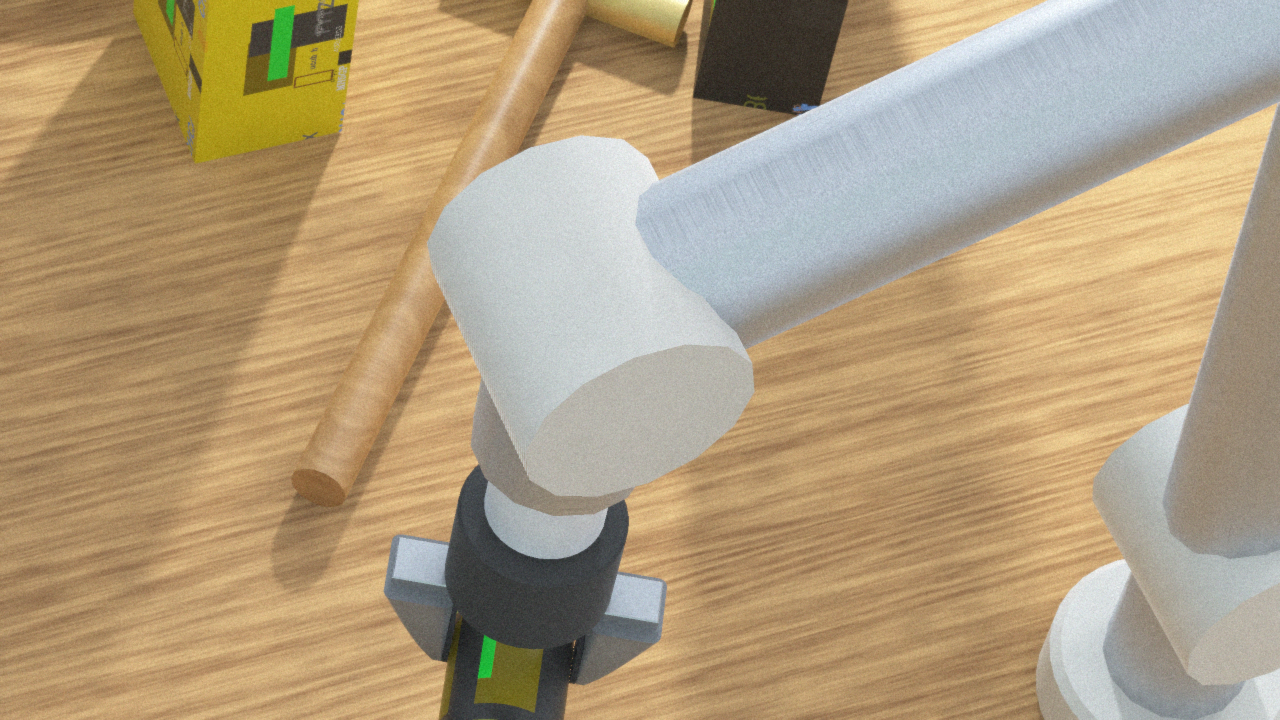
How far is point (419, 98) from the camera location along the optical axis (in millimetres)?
1948

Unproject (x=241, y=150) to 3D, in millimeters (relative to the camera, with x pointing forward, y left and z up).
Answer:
(1912, 178, 94)

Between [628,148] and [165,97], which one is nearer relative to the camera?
[628,148]

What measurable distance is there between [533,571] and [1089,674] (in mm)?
390

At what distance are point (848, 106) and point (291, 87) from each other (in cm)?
56.1

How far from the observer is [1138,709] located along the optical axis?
1769 mm

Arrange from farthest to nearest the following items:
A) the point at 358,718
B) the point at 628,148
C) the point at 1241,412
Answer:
the point at 358,718, the point at 1241,412, the point at 628,148

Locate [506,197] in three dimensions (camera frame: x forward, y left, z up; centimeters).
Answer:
(136.8, 4.3, 5.2)

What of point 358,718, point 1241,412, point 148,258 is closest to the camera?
point 1241,412

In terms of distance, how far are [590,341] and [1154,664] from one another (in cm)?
48.3

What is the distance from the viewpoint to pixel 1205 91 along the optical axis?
1.366 meters

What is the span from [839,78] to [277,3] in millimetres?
293

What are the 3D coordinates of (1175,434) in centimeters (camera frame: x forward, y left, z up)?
(169.6, -21.2, -3.0)

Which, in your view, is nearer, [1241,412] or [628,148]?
[628,148]

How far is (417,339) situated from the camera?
1.846 metres

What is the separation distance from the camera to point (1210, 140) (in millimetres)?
1999

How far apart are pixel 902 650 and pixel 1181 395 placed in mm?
195

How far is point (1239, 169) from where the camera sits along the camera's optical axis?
1991 millimetres

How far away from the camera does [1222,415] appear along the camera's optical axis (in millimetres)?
1603

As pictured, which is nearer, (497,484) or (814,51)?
(497,484)

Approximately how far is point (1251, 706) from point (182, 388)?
473 mm

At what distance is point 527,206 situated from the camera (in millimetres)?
1364

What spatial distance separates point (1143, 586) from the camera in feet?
5.609
